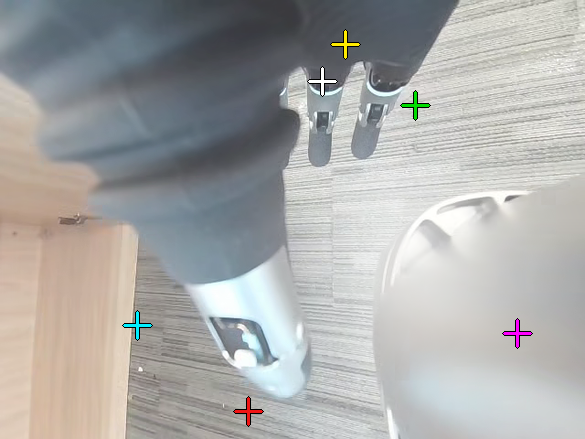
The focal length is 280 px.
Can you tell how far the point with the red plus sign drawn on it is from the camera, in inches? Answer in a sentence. That's 25 inches.
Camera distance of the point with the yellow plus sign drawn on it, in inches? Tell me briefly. About 2 inches.
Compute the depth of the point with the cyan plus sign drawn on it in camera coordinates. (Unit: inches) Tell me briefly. Estimated at 32 inches.
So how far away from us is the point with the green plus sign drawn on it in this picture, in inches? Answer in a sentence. Its depth is about 22 inches.
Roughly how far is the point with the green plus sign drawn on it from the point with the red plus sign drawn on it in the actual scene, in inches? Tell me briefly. 30 inches or so.
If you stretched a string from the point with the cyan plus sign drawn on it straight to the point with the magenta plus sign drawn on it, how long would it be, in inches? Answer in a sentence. It's about 35 inches.
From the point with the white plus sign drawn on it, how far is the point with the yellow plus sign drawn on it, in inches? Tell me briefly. approx 3 inches
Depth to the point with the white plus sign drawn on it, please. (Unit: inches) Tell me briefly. Looks like 5 inches.
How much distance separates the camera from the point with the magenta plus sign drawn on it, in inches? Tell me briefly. Depth: 5 inches.
